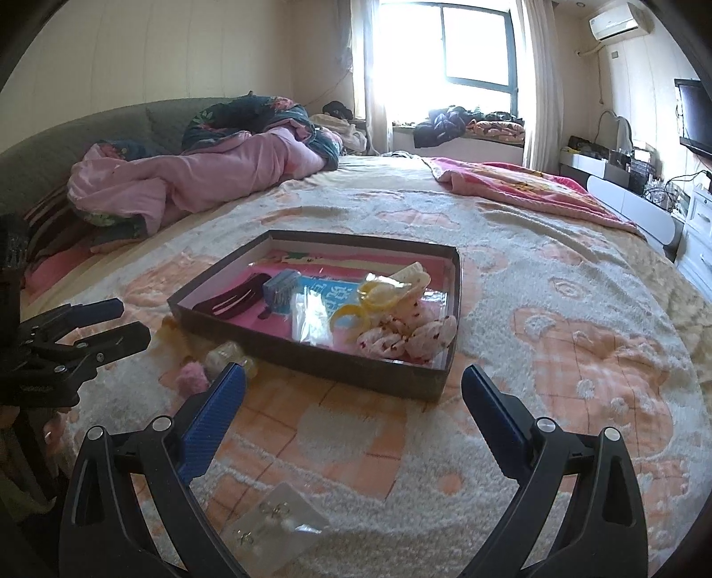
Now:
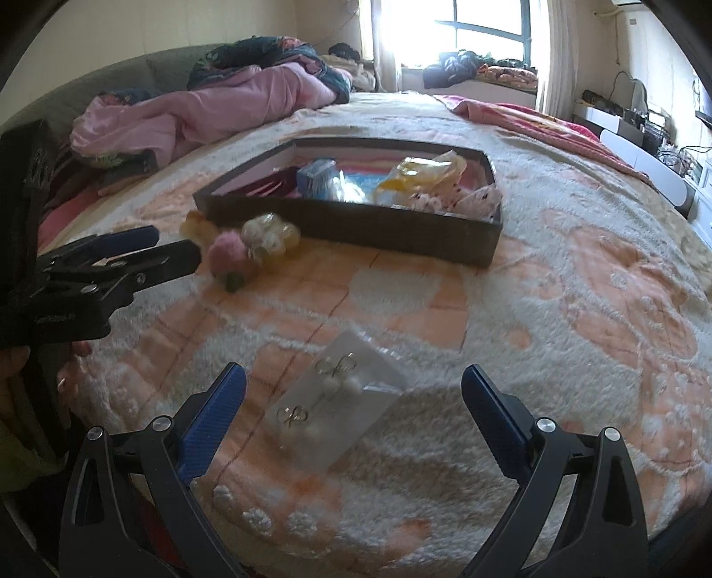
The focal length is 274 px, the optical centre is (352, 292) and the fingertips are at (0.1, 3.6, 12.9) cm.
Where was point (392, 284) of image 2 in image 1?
[336, 428]
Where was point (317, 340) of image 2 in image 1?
[264, 479]
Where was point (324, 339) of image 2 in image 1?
[270, 479]
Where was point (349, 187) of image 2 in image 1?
[313, 303]
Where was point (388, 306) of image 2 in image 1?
[328, 453]
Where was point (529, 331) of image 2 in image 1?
[463, 474]
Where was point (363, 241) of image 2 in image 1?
[319, 374]
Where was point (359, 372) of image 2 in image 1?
[292, 517]
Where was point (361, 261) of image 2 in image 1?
[312, 397]
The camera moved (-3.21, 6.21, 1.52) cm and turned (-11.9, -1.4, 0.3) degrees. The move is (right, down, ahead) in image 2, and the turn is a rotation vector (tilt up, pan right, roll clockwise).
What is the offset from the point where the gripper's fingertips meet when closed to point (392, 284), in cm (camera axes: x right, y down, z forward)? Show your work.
Match in image 1: (336, 428)
Lens distortion: too large to triangulate
Estimated depth ≈ 17.6 cm
Right of the camera = (x − centre x) × depth ÷ focal length = (392 − 352) × 17.6 ÷ 274 = 2.6 cm
Down from the camera = (y − centre y) × depth ÷ focal length = (284 − 292) × 17.6 ÷ 274 = -0.5 cm
Offset = (right, down, depth) − fingertips = (2.6, -0.5, 17.6) − (0.1, 3.6, 12.9) = (2.5, -4.1, 4.7) cm
Between the fingers? no
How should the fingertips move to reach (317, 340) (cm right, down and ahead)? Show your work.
Match in image 1: (264, 479)
Lens distortion: too large to triangulate
Estimated depth ≈ 14.5 cm
Right of the camera = (x − centre x) × depth ÷ focal length = (317 − 352) × 14.5 ÷ 274 = -1.9 cm
Down from the camera = (y − centre y) × depth ÷ focal length = (340 − 292) × 14.5 ÷ 274 = 2.5 cm
Offset = (right, down, depth) − fingertips = (-1.9, 2.5, 14.5) − (0.1, 3.6, 12.9) = (-2.0, -1.1, 1.6) cm
Between the fingers? no
